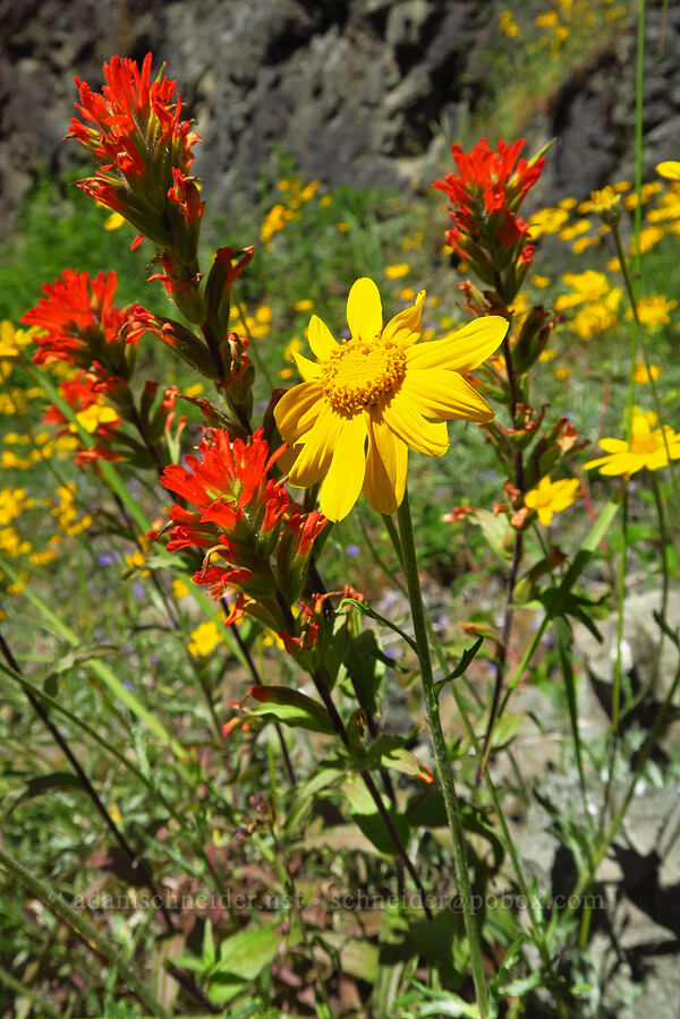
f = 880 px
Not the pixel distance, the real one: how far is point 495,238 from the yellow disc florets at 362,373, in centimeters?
around 7.1 cm
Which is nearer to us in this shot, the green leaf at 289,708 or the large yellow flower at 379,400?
the large yellow flower
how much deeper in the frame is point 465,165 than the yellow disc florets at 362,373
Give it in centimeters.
around 4.2 cm
